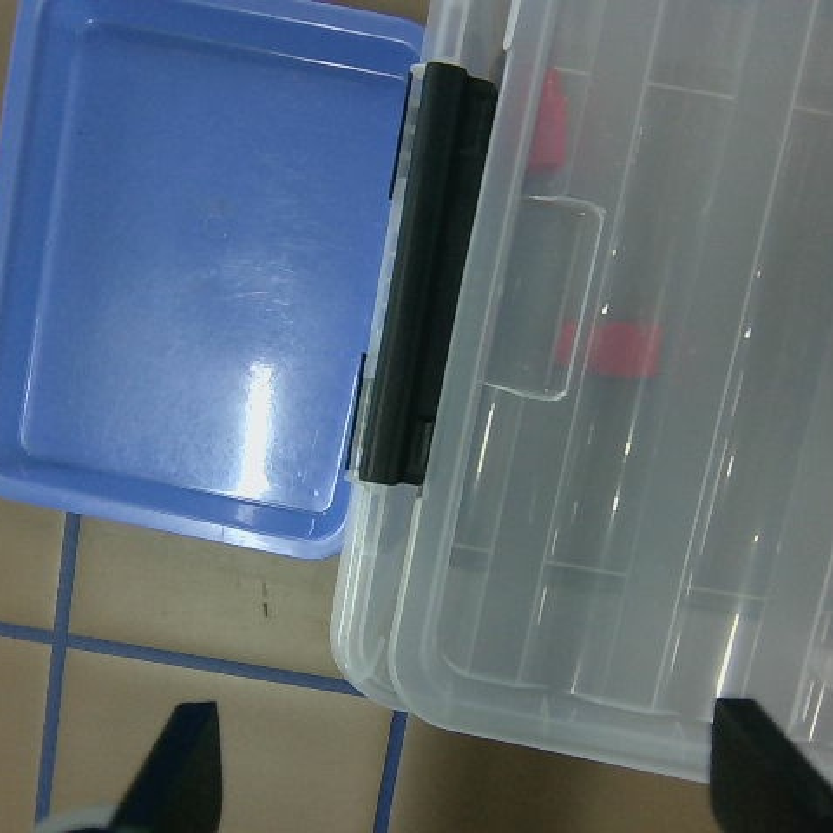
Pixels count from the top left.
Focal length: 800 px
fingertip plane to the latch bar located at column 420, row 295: 8 in
